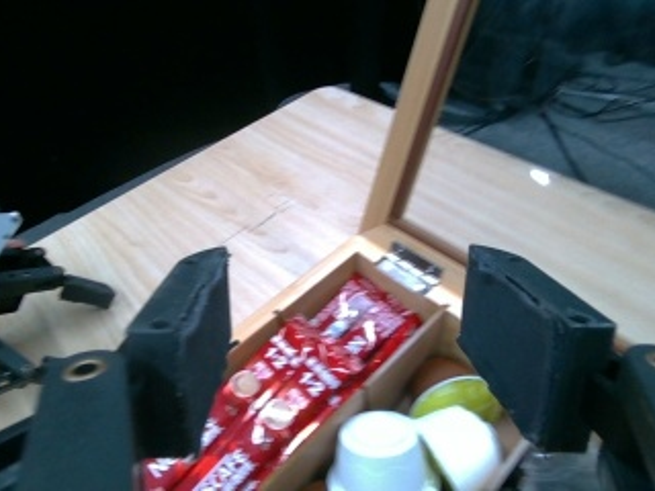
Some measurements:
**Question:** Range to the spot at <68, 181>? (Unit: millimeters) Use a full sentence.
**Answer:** The spot at <68, 181> lies at roughly 1143 millimeters from the camera.

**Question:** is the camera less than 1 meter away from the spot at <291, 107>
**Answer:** yes

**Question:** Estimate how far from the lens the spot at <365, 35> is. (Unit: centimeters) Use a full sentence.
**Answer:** From the lens, the spot at <365, 35> is about 144.0 centimeters away.

